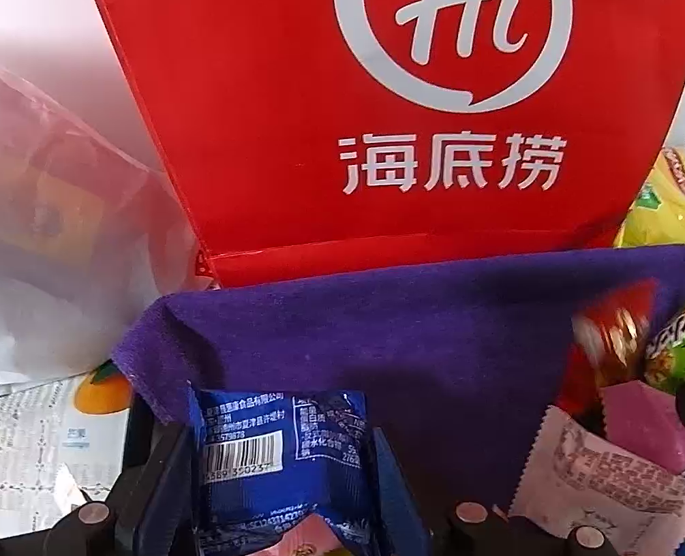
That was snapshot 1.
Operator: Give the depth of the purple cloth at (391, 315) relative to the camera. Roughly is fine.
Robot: The purple cloth at (391, 315) is at a depth of 20cm.
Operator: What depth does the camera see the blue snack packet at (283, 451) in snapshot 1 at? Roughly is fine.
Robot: The distance from the camera to the blue snack packet at (283, 451) in snapshot 1 is 10cm.
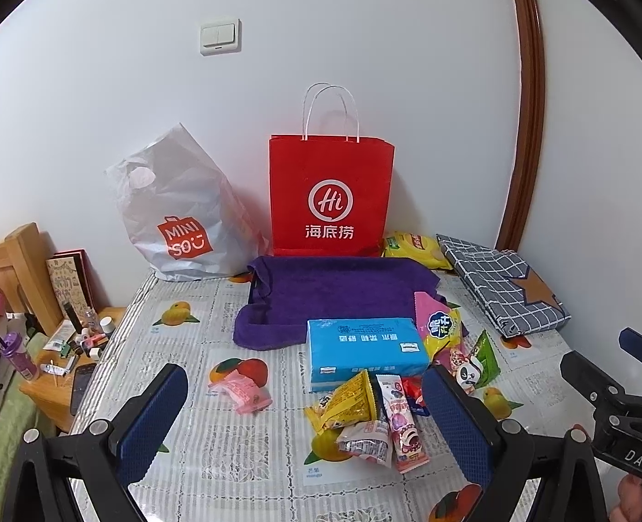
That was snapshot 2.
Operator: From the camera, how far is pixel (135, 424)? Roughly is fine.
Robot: The z-distance from the camera to pixel (135, 424) is 6cm.
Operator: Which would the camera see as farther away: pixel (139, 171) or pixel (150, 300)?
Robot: Of pixel (139, 171) and pixel (150, 300), the camera is farther from pixel (150, 300).
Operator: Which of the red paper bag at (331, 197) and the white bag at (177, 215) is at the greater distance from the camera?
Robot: Depth comparison of the red paper bag at (331, 197) and the white bag at (177, 215): the farther is the red paper bag.
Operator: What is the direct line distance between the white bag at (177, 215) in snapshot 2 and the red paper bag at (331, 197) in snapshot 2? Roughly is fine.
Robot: Straight-line distance, the white bag at (177, 215) in snapshot 2 to the red paper bag at (331, 197) in snapshot 2: 28cm.
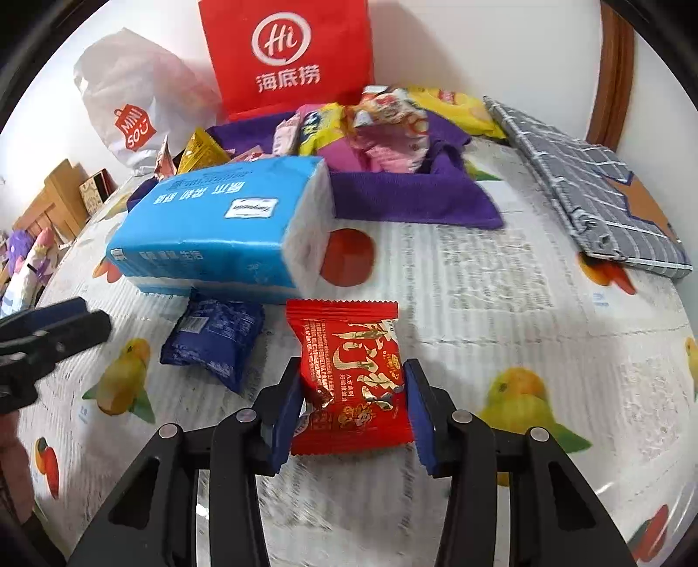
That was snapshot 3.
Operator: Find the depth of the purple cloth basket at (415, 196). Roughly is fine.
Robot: In camera coordinates, the purple cloth basket at (415, 196) has a depth of 18cm.
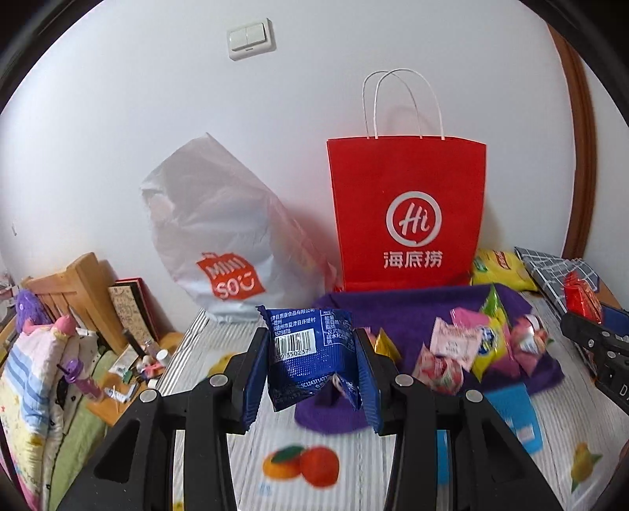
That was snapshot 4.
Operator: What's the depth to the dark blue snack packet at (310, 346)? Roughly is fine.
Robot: From the viewpoint of this photo, the dark blue snack packet at (310, 346) is 10cm away.
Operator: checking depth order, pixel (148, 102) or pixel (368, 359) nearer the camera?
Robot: Looking at pixel (148, 102) and pixel (368, 359), the camera sits closer to pixel (368, 359).
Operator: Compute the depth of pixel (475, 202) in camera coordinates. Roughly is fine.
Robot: The depth of pixel (475, 202) is 28cm.
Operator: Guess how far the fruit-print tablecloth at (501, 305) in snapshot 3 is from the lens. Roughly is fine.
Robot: The fruit-print tablecloth at (501, 305) in snapshot 3 sits 15cm from the camera.
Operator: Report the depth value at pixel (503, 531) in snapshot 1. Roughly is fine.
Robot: By my estimate, pixel (503, 531) in snapshot 1 is 7cm from the camera.
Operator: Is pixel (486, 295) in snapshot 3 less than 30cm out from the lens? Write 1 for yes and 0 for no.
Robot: 1
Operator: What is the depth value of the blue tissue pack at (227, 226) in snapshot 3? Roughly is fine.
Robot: Seen from the camera, the blue tissue pack at (227, 226) in snapshot 3 lies at a depth of 12cm.
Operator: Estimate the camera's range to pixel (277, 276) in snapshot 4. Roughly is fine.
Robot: Pixel (277, 276) in snapshot 4 appears at a camera distance of 34cm.
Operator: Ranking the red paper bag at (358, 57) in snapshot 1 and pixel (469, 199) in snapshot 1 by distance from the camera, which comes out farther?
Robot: Ranking the red paper bag at (358, 57) in snapshot 1 and pixel (469, 199) in snapshot 1 by depth, the farther comes out as pixel (469, 199) in snapshot 1.
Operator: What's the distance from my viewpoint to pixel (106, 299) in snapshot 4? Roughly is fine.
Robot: Pixel (106, 299) in snapshot 4 is at a depth of 58cm.
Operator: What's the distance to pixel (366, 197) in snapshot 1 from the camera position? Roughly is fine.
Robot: Pixel (366, 197) in snapshot 1 is at a depth of 17cm.
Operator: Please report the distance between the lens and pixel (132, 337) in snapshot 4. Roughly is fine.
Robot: Pixel (132, 337) in snapshot 4 appears at a camera distance of 55cm.
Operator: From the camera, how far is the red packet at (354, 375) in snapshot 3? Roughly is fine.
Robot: Seen from the camera, the red packet at (354, 375) in snapshot 3 lies at a depth of 10cm.
